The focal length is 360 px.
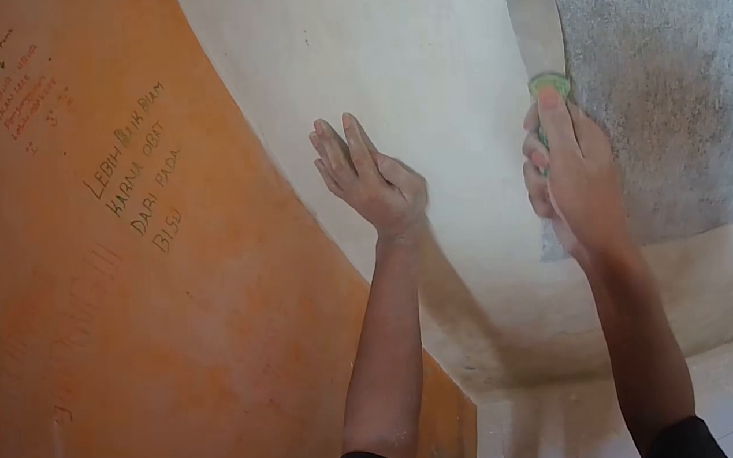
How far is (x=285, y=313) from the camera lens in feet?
1.350

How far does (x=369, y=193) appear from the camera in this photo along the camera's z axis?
38.5cm

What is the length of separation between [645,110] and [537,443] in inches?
56.38

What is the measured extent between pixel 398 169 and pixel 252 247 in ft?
0.590

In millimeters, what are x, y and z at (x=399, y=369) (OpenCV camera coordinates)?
(29, 146, 349)

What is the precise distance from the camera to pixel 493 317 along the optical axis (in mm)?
681

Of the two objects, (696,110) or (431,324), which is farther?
(431,324)

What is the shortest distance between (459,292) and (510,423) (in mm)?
1132

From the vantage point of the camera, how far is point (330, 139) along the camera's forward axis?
36.7cm

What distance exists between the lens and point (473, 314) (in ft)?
2.256

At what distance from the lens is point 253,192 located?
37.2 cm

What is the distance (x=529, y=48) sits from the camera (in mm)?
229

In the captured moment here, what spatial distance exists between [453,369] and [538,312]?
43.5 cm

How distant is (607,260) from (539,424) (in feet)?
4.667

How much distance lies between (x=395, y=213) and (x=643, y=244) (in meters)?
0.405

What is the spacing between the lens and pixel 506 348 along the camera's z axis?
0.853 meters

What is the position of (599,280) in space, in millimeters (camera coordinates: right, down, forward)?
(169, 43, 220)

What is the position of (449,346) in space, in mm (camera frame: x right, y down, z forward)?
(197, 299, 841)

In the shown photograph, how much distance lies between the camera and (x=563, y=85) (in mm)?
221
